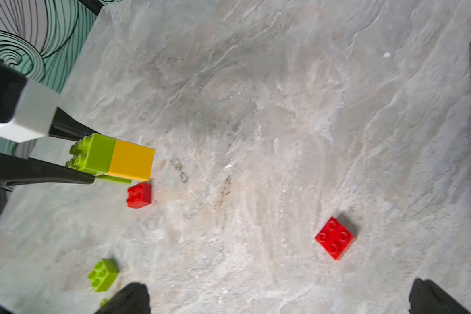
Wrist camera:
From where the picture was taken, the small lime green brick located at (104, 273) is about 422 millimetres away.
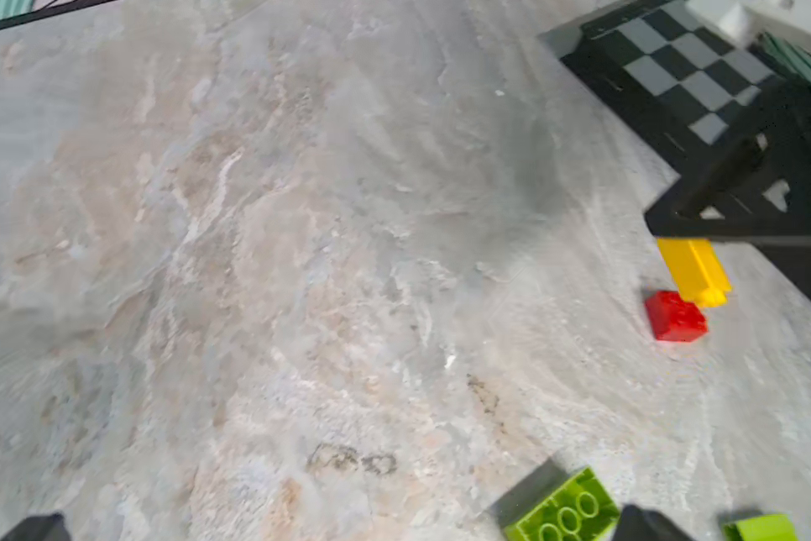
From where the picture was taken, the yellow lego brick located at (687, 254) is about 307 millimetres away.
